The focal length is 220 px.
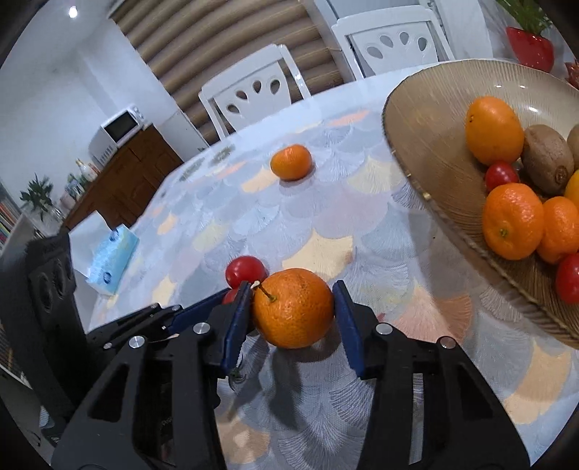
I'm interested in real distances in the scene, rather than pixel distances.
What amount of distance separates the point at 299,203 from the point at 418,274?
0.129 meters

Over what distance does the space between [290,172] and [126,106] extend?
7.037 feet

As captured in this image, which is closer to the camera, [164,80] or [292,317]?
[292,317]

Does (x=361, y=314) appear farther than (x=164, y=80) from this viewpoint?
No

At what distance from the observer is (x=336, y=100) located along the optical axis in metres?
0.376

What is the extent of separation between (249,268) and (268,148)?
0.220m

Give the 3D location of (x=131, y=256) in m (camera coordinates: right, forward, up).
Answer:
(-0.313, 0.360, -0.049)

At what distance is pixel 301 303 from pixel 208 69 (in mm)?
1856

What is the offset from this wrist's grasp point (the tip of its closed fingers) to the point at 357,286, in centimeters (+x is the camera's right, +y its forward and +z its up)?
(4.3, 0.8, 0.2)

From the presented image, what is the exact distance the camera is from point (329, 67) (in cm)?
129.3

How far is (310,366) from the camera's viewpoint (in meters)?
0.117

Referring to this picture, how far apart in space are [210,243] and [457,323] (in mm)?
241

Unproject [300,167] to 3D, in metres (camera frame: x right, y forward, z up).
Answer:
(0.011, 0.225, 0.067)

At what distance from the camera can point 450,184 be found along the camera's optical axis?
5.08 inches

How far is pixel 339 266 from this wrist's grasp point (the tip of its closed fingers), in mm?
43

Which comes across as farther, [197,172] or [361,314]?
[197,172]

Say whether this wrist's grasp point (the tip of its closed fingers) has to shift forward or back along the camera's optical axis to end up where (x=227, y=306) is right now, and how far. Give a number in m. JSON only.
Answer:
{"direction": "back", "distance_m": 0.033}

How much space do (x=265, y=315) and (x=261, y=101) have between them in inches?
28.95

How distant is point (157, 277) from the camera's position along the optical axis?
0.261 m

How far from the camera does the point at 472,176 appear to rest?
13.0 centimetres

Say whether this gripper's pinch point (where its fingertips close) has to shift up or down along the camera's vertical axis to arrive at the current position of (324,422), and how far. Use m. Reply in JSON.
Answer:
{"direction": "down", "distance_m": 0.070}

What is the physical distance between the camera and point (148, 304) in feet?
0.768

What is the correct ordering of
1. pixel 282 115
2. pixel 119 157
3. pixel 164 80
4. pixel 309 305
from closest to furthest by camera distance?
pixel 309 305 → pixel 282 115 → pixel 119 157 → pixel 164 80

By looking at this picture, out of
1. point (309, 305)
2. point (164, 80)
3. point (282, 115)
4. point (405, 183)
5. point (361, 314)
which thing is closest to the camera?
point (361, 314)

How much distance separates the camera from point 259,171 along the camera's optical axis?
0.287m

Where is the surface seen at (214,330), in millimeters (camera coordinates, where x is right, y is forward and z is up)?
(-30, 78, -38)

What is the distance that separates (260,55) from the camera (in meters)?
0.552
